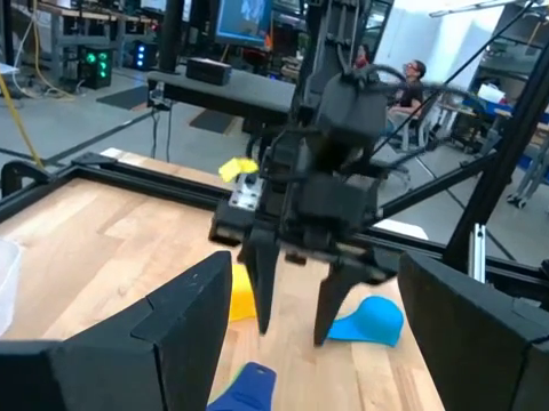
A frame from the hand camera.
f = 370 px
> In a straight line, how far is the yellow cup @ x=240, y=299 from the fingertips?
35.8 cm.
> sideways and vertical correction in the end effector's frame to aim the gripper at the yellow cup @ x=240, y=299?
6.0 cm left, then 20.2 cm down.
